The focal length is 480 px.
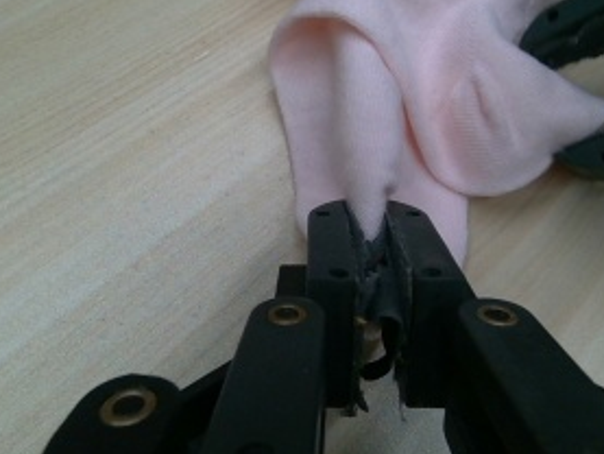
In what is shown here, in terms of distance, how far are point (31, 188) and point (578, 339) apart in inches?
5.45

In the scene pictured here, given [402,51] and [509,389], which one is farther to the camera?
[402,51]

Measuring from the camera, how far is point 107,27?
0.14 metres

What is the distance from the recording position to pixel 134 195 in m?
0.12

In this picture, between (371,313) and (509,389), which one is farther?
(371,313)

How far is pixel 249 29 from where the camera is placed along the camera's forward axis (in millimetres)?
147

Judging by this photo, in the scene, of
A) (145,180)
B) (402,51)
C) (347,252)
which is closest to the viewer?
(347,252)

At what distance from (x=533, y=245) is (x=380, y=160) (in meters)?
0.06

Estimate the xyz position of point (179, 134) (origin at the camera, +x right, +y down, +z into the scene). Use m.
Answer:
(-0.033, -0.025, 0.128)

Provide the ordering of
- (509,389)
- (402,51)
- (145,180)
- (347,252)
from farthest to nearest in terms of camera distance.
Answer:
(145,180)
(402,51)
(347,252)
(509,389)

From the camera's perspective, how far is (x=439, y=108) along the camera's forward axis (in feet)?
0.35

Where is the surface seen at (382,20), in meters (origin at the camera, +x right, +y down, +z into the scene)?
(0.017, -0.044, 0.099)

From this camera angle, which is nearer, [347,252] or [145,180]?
[347,252]

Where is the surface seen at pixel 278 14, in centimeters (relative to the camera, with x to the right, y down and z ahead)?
(-0.8, -6.8, 15.0)

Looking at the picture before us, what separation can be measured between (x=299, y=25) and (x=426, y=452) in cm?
9.8

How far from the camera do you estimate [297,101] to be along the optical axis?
0.12 m

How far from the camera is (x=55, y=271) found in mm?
110

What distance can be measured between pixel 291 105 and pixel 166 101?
1.47 inches

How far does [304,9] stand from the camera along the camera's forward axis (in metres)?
0.10

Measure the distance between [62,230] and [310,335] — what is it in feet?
0.26

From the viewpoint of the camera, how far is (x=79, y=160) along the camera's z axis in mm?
123

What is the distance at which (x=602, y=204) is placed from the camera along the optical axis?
129 millimetres

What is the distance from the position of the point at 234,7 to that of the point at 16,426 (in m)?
0.13
